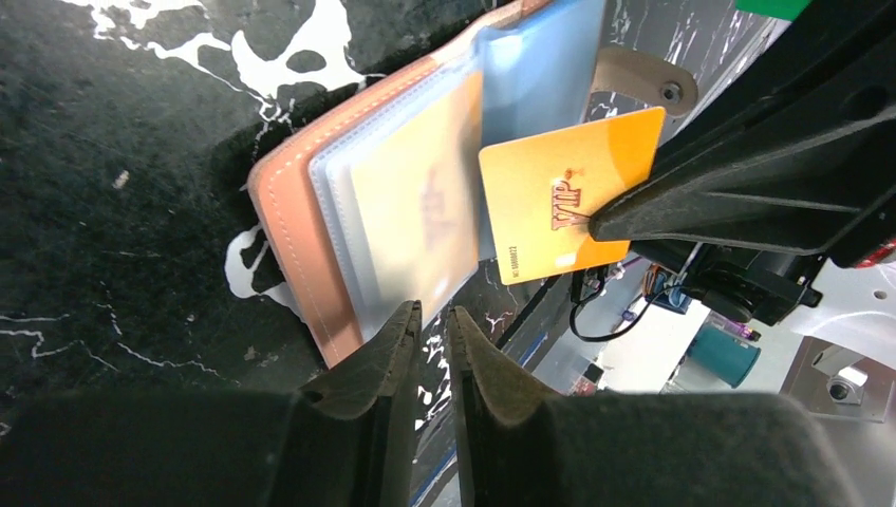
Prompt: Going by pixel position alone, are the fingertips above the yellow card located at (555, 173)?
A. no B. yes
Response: A

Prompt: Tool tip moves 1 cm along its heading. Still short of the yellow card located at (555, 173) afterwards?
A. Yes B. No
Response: A

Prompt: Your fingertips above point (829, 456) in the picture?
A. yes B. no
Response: A

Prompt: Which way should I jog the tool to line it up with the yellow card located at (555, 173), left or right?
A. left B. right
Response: B

